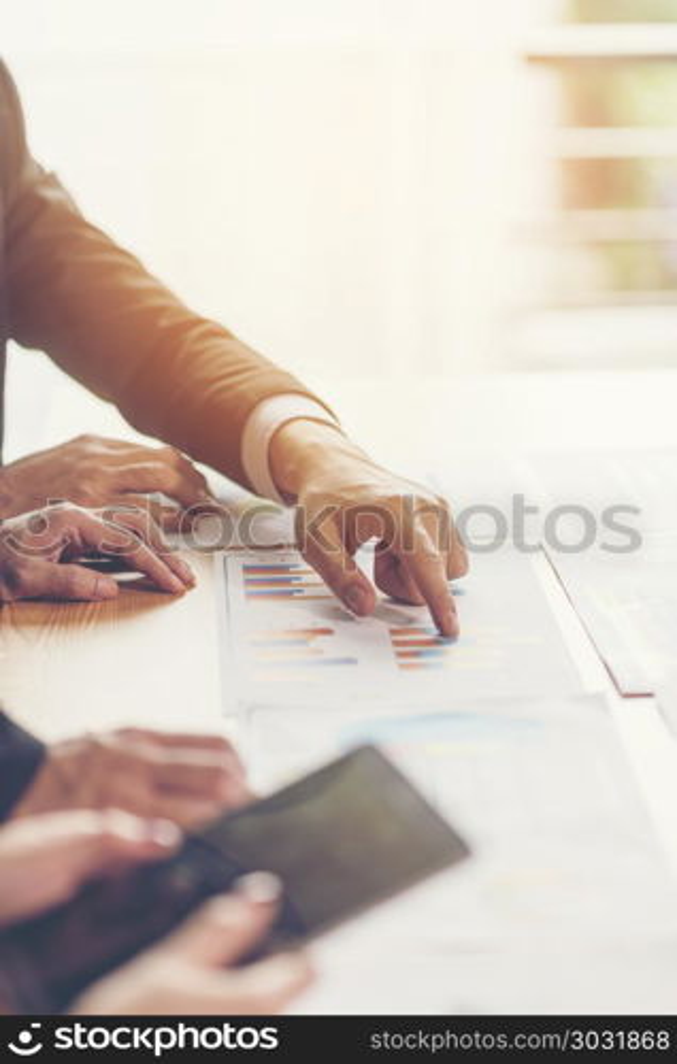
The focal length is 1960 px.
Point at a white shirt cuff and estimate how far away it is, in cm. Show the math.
Location: (267, 430)
Opposite edges: (250, 484), (299, 396)
Size in pixels = √((299 − 250)² + (484 − 396)²) = 101 px
Real size ≈ 7.9 cm
Distance from the camera = focal length × real size ÷ size in pixels = 1960 × 7.9 ÷ 101 = 153.3 cm
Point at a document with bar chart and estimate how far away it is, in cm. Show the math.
Location: (386, 643)
Opposite edges: (224, 635), (565, 647)
Size in pixels = √((565 − 224)² + (647 − 635)²) = 341 px
Real size ≈ 22.6 cm
Distance from the camera = focal length × real size ÷ size in pixels = 1960 × 22.6 ÷ 341 = 129.9 cm
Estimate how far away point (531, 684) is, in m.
1.243
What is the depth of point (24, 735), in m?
1.176
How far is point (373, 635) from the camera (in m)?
1.313
